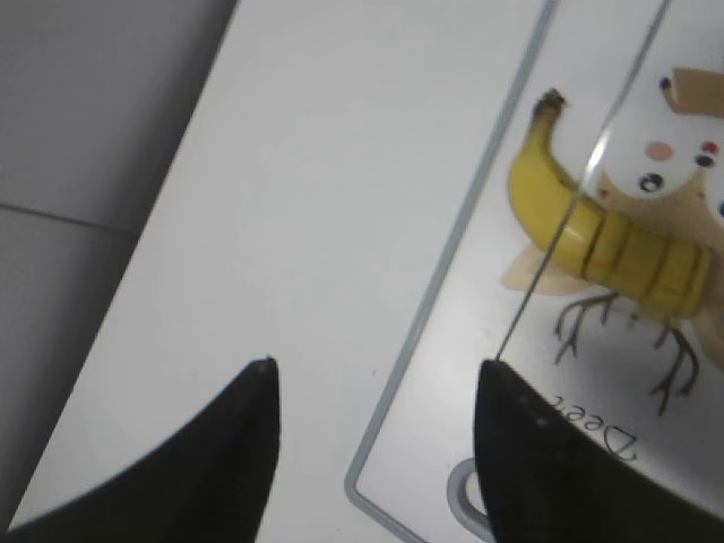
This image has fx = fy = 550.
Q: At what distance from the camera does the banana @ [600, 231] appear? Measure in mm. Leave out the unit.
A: 269
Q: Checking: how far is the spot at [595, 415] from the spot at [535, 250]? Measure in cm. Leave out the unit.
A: 9.1
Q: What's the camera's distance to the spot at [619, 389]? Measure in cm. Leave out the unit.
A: 28.5
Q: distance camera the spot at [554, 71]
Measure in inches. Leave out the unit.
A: 12.7
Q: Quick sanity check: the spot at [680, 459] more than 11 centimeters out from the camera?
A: Yep
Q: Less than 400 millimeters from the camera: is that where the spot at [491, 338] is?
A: Yep
